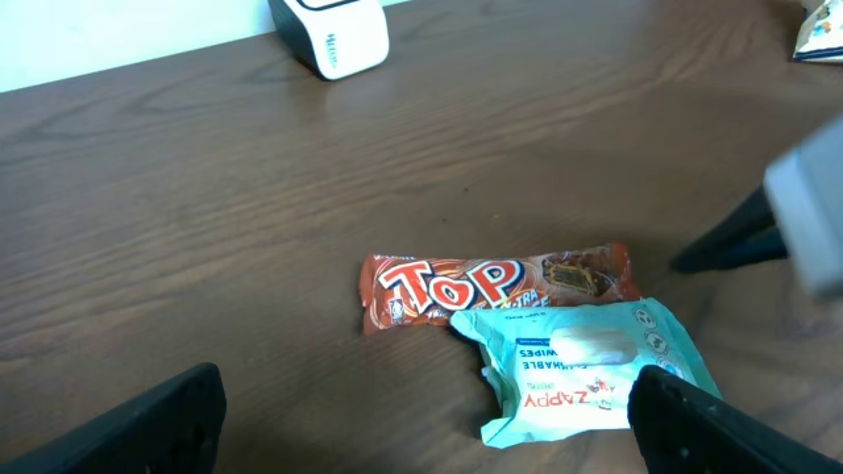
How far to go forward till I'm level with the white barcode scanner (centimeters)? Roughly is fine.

39

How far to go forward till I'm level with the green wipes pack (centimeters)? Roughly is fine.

9

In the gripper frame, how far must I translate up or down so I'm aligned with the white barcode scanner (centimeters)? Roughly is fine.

7 up

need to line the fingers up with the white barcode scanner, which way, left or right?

left

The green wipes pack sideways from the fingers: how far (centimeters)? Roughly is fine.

7 to the right

